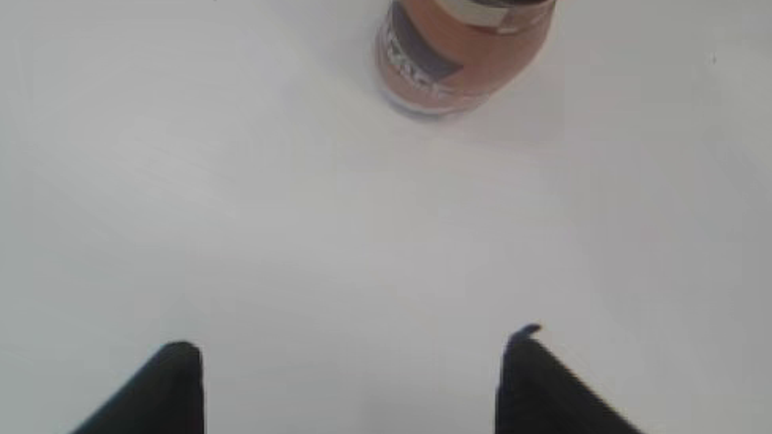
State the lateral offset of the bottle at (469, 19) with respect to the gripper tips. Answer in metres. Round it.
Right by 0.04 metres.
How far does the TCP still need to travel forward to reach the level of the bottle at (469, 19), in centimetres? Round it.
About 15 centimetres.
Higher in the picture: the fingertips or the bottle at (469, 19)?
The bottle at (469, 19).
